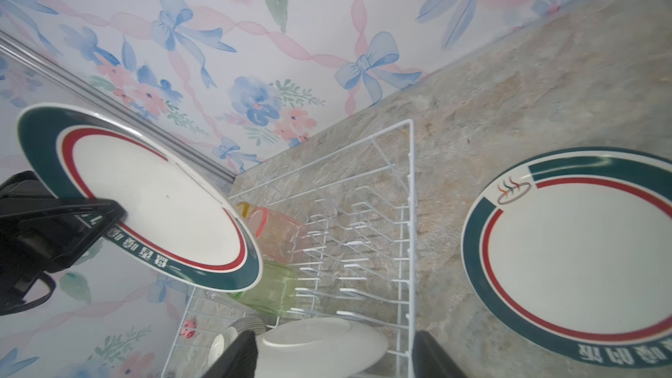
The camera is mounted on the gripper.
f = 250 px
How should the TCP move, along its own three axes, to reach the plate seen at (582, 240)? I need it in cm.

right by 23.3 centimeters, then down by 4.5 centimeters, then forward by 12.6 centimeters

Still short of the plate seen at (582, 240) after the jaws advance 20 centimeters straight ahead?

no

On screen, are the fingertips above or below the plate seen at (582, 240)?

below

